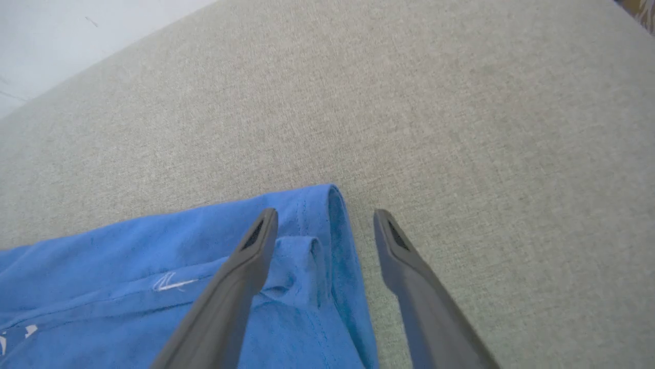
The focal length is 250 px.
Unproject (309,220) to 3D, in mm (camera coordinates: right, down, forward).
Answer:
(-8, 20, 133)

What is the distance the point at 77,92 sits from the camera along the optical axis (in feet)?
0.98

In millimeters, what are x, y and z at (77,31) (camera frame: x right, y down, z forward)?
(-409, -250, 392)

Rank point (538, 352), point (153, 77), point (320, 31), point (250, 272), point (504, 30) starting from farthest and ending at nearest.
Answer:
point (153, 77)
point (320, 31)
point (504, 30)
point (538, 352)
point (250, 272)

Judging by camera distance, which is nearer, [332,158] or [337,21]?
[332,158]

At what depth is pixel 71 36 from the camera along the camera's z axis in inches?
15.55

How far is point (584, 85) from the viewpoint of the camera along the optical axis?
0.502 feet

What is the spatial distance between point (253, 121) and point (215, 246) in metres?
0.10

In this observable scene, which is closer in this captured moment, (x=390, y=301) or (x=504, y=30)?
(x=390, y=301)

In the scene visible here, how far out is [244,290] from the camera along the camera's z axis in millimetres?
72

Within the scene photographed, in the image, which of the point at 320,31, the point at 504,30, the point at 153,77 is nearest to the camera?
the point at 504,30

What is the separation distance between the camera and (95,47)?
42.2 cm

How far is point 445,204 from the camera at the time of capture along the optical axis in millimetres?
144

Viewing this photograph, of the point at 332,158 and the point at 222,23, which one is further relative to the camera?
the point at 222,23

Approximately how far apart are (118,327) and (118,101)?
0.22 meters

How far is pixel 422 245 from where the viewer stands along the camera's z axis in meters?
0.14

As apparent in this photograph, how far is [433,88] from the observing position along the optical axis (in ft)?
0.56

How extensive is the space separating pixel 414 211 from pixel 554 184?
0.08 m

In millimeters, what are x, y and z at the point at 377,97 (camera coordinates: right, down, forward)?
(37, -60, 177)

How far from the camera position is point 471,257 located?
0.439 feet

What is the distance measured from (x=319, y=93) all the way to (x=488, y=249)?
5.86 inches

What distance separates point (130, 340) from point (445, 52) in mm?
290

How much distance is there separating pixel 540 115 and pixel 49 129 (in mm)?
466
